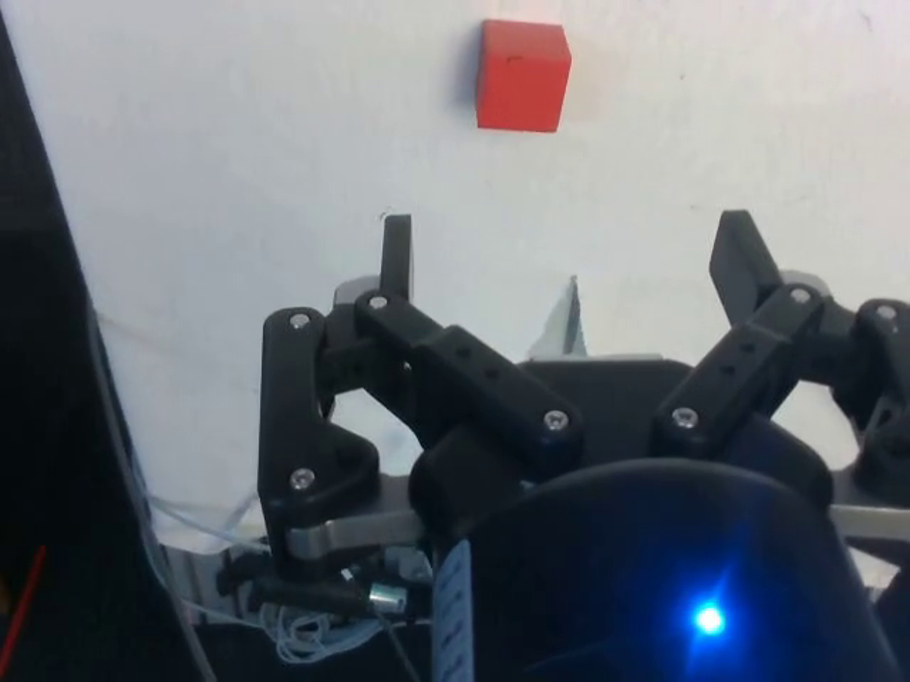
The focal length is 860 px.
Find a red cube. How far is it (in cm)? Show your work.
Position in the image: (522, 74)
Edges: (477, 73), (567, 80)
Size in the image = sqrt((567 - 477)^2 + (80 - 73)^2) = 90 px
Actual size: about 5.6 cm
Depth = focal length * actual size / size in the image = 860 * 5.6 / 90 = 53.5 cm
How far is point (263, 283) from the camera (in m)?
0.673
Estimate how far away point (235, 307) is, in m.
0.688
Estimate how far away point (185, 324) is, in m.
0.699
